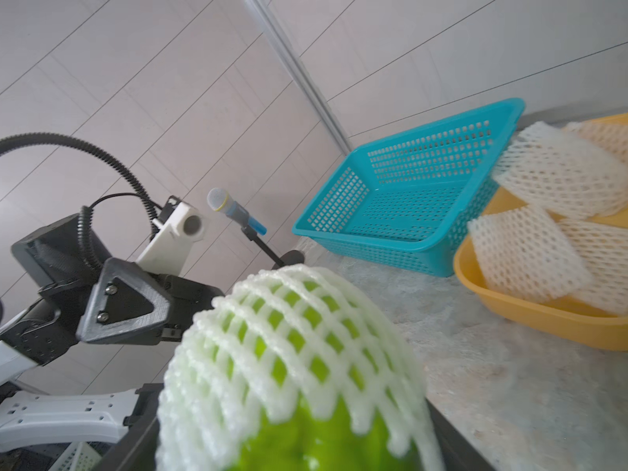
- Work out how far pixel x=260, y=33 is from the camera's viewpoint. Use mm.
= 730
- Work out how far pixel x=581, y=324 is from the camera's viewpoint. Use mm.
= 229
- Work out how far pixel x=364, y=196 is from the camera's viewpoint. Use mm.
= 667
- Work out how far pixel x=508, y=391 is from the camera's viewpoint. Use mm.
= 269
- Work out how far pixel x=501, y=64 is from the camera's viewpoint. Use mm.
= 481
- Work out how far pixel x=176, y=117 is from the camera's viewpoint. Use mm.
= 656
